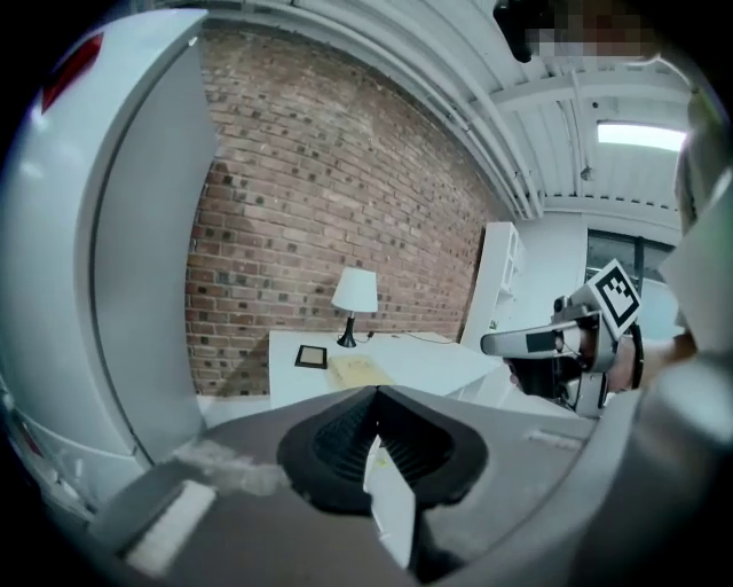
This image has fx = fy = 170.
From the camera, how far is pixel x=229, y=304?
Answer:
Roughly 630 millimetres.
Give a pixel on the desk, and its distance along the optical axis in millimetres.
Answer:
x=411, y=360, 779 millimetres
